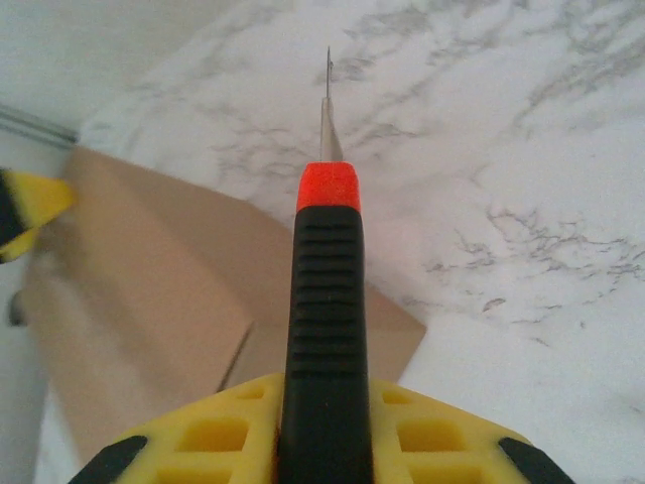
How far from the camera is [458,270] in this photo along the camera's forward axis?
268 mm

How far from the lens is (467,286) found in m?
0.263

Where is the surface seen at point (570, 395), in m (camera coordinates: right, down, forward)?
(0.138, 0.084, 0.218)

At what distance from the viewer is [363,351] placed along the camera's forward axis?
2.66 inches

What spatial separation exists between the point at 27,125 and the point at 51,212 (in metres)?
0.629

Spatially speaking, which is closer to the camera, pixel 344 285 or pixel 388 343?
pixel 344 285

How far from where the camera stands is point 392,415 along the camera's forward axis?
71 mm

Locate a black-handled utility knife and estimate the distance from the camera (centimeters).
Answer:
[325, 304], 7.0 centimeters

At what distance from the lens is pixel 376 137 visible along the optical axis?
1.076 ft

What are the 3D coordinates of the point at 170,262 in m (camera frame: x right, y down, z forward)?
(-0.071, 0.008, 0.186)

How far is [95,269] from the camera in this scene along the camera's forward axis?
0.745ft

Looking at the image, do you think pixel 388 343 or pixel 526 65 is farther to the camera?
pixel 526 65

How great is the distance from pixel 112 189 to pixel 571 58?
29.6 centimetres

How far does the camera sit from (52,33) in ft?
1.724

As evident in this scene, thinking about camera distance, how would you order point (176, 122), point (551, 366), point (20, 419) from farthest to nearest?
point (20, 419), point (176, 122), point (551, 366)

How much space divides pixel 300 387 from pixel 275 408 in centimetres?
1.3

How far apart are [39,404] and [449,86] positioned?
2.568 ft

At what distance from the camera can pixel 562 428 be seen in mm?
218
